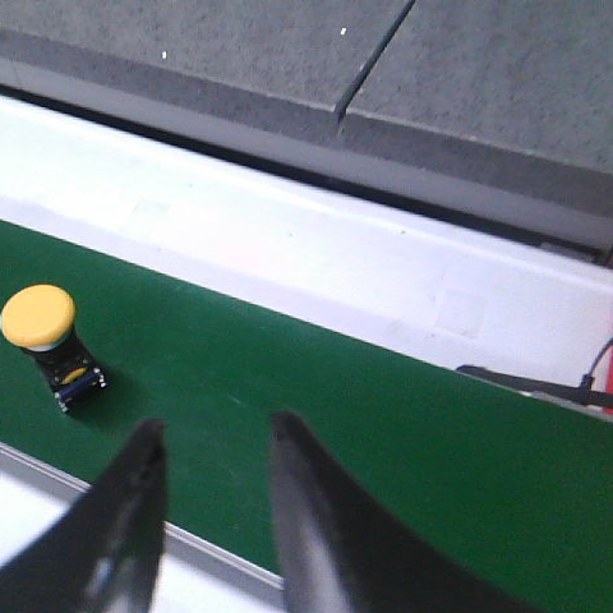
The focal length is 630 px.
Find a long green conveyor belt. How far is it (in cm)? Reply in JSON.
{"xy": [508, 479], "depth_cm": 32.7}
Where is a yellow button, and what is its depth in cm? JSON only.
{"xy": [37, 316], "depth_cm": 32.5}
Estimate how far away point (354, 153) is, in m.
0.52
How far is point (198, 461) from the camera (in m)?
0.35
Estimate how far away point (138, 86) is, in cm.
57.5
